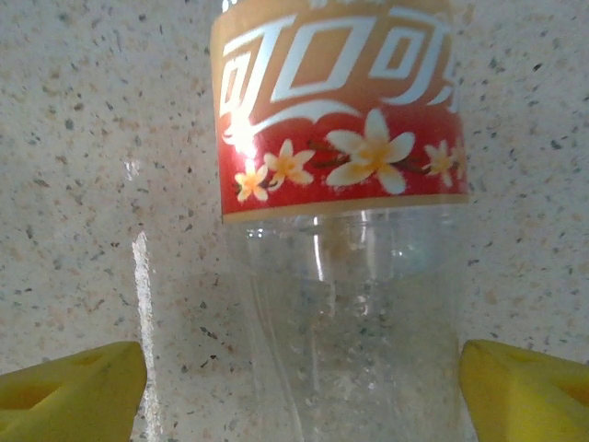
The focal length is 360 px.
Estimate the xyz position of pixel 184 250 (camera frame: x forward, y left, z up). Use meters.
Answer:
(0.129, 0.040, -0.009)

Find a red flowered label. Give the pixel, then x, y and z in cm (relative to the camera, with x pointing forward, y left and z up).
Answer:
(340,138), at (6.6, -0.8, 1.6)

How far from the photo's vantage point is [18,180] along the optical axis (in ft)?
0.43

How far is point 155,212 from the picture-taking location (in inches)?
5.10

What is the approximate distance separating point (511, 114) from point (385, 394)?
10.8 centimetres

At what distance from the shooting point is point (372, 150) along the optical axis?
66mm

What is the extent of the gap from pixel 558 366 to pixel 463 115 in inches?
3.45

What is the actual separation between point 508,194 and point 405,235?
0.136 ft

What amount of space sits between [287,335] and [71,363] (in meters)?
0.07

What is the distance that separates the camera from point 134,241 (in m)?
0.13

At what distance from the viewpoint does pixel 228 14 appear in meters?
0.08

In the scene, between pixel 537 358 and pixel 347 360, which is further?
pixel 347 360

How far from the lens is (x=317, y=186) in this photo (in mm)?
67

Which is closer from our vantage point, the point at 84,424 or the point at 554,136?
the point at 84,424

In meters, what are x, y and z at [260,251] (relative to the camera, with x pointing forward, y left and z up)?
(0.128, 0.012, -0.010)

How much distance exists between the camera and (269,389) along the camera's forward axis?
12.9 cm

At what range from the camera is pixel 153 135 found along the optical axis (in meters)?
0.13
